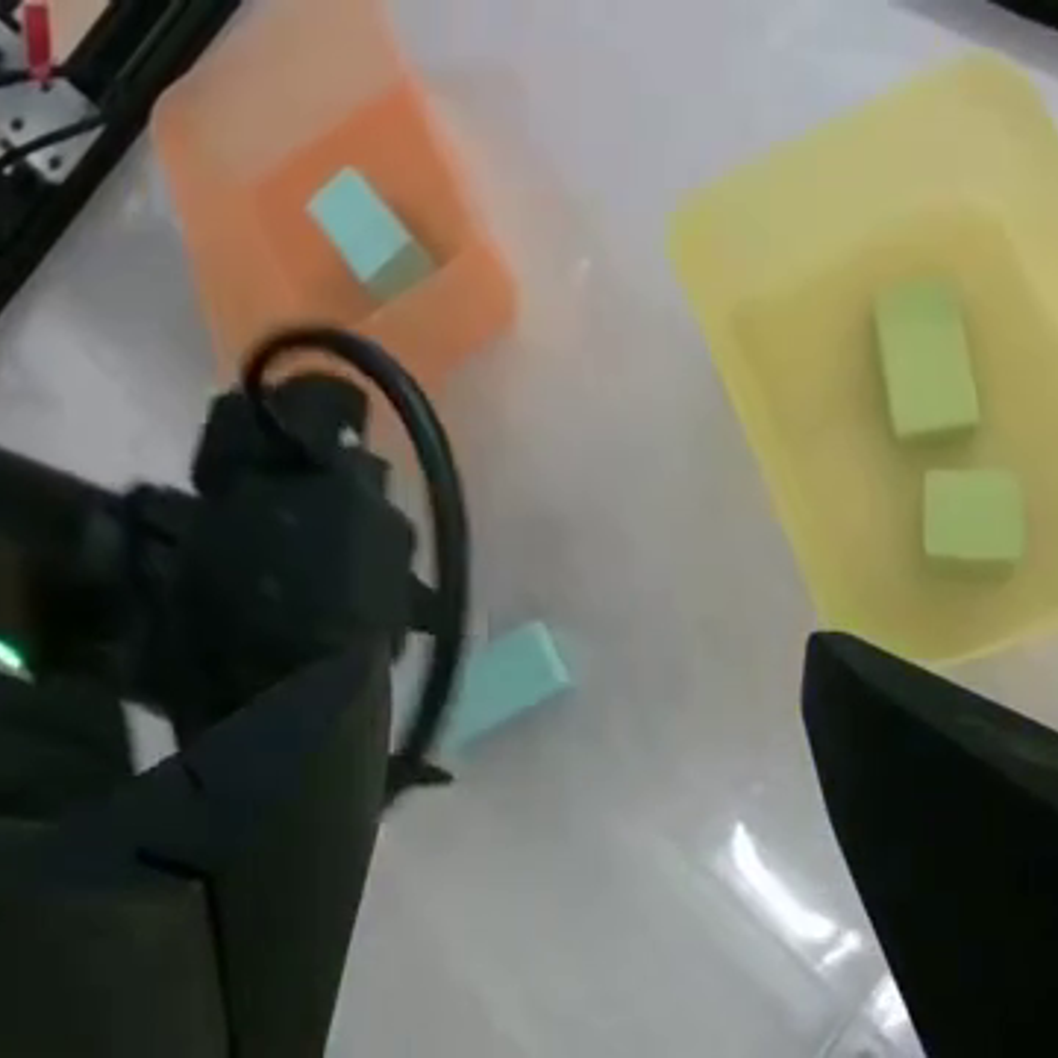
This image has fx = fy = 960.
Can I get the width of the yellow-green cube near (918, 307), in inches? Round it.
1 inch

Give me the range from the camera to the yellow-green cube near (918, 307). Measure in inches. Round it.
14 inches

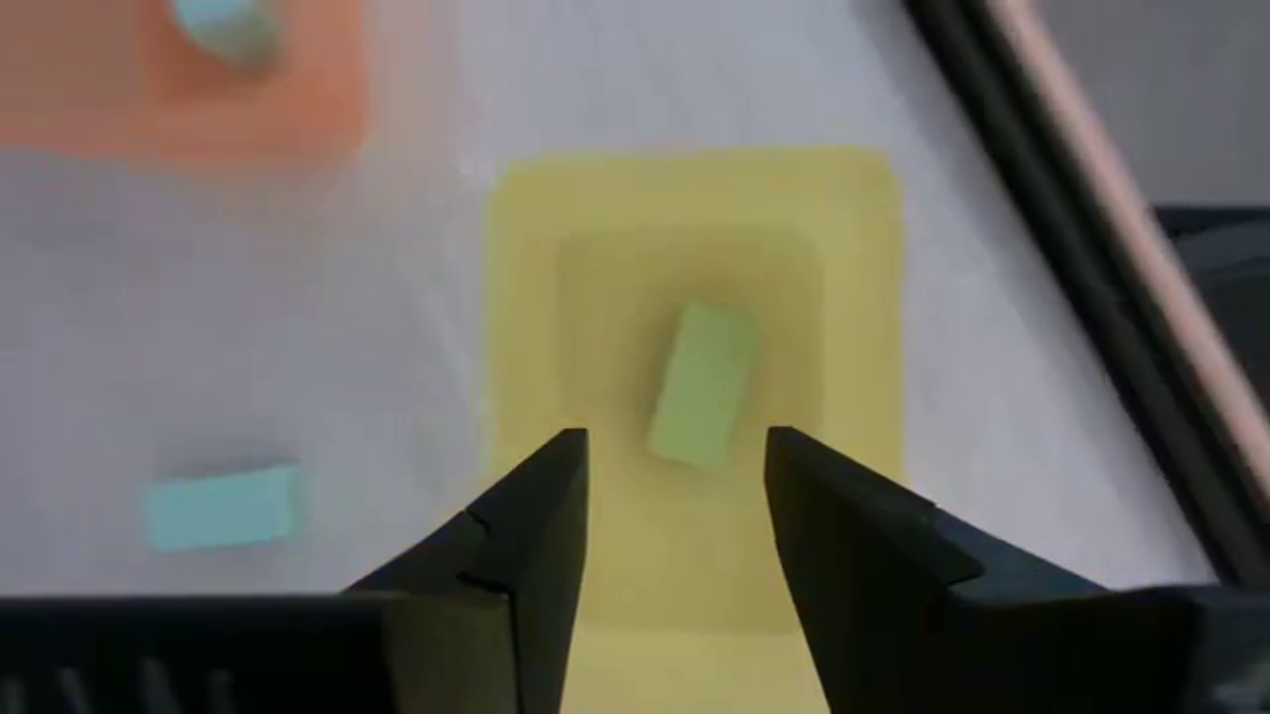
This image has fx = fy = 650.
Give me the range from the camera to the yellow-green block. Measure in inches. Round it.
10 inches

